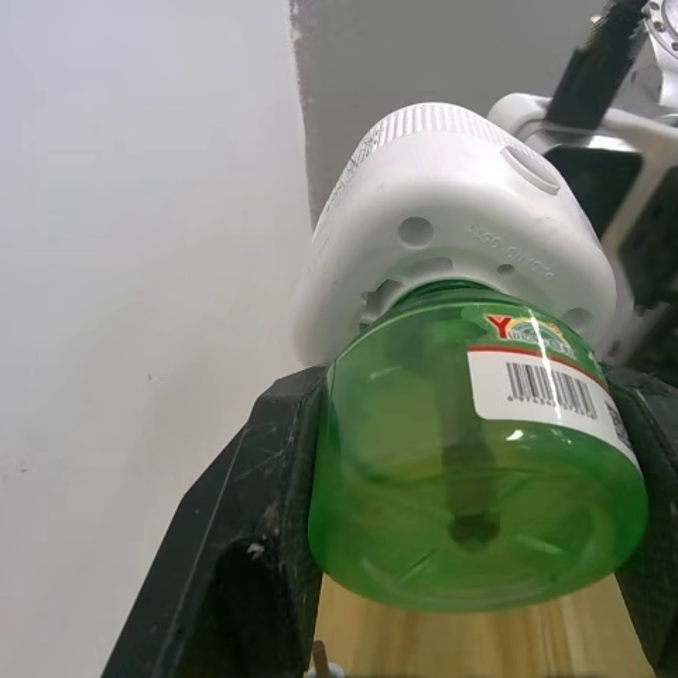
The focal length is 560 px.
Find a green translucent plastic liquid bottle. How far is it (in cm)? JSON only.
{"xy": [480, 486], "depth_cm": 6.5}
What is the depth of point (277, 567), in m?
0.06
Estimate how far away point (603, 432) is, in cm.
6.7
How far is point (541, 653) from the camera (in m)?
0.36
